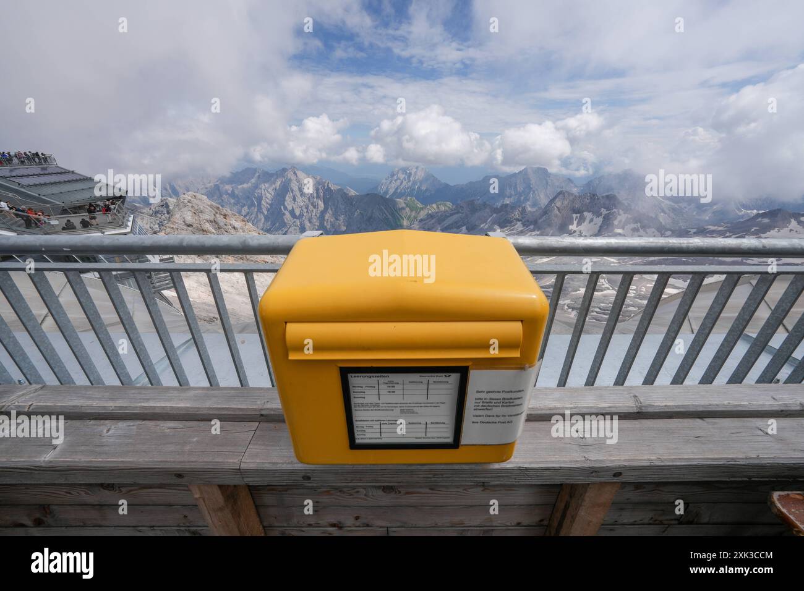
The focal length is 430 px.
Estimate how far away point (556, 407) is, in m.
1.154
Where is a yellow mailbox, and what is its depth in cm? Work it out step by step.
Position in the image: (404, 345)
Opposite edges: (269, 345), (537, 348)
Apparent span = sqrt((537 - 269)**2 + (348 - 345)**2) = 268 px
Physical span ~ 48.9 cm
Distance = focal length * physical span / apparent span = 430 * 48.9 / 268 = 78.5 cm
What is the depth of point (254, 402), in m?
1.162
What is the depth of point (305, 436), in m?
0.883
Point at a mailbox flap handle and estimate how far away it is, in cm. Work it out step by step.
Position in the image: (404, 339)
Opposite edges: (286, 341), (521, 339)
Apparent span = sqrt((521 - 286)**2 + (341 - 339)**2) = 235 px
Physical span ~ 40.6 cm
Distance = focal length * physical span / apparent span = 430 * 40.6 / 235 = 74.3 cm
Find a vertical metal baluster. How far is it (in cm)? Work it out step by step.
Position in the image: (193, 327)
Opposite edges: (174, 271), (214, 385)
Apparent span = sqrt((214 - 174)**2 + (385 - 271)**2) = 121 px
Physical span ~ 36.8 cm
Distance = focal length * physical span / apparent span = 430 * 36.8 / 121 = 130.8 cm
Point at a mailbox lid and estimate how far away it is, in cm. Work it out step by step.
Position in the image: (405, 283)
Opposite edges: (270, 285), (533, 280)
Apparent span = sqrt((533 - 270)**2 + (285 - 280)**2) = 263 px
Physical span ~ 45.1 cm
Distance = focal length * physical span / apparent span = 430 * 45.1 / 263 = 73.7 cm
